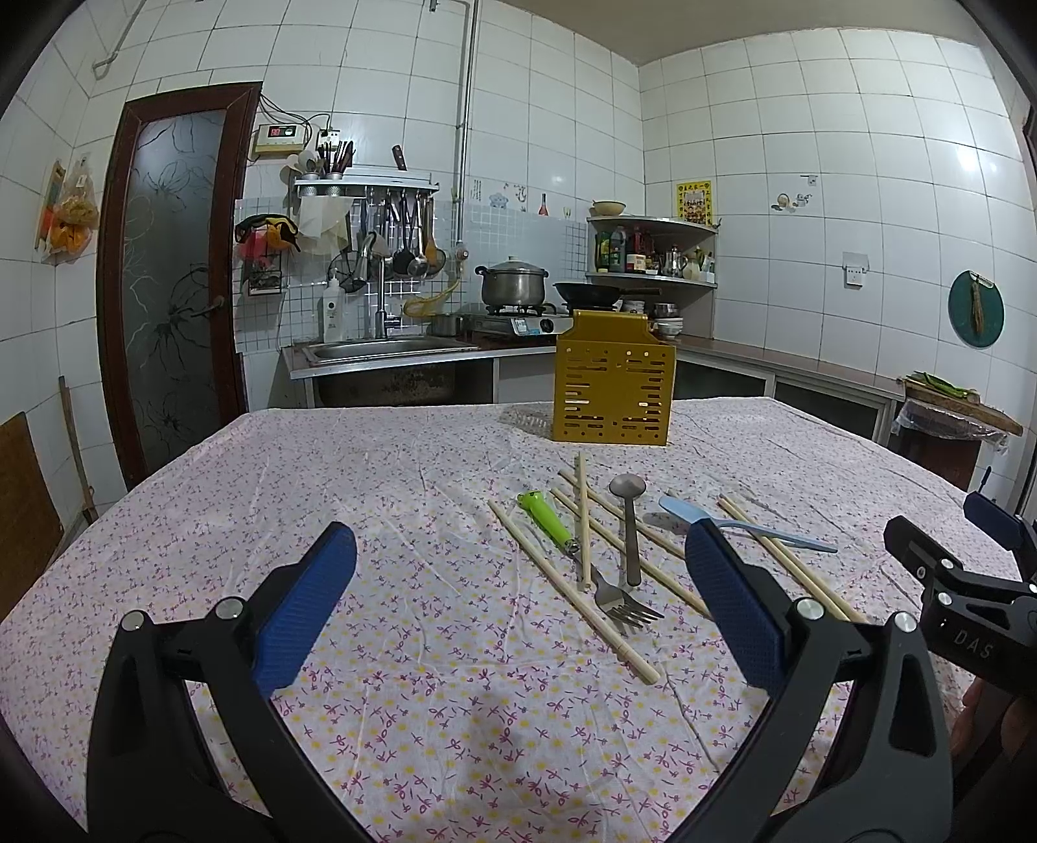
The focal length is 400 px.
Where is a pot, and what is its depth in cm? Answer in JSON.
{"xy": [511, 285], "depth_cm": 144.0}
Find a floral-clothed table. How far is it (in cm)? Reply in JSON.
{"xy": [363, 467], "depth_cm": 41.0}
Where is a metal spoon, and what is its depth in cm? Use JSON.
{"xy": [630, 519], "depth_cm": 31.7}
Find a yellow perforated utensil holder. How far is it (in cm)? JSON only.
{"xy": [613, 383], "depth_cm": 48.9}
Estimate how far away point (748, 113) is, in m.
1.50
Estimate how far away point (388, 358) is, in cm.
104.8
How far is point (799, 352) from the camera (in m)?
1.67
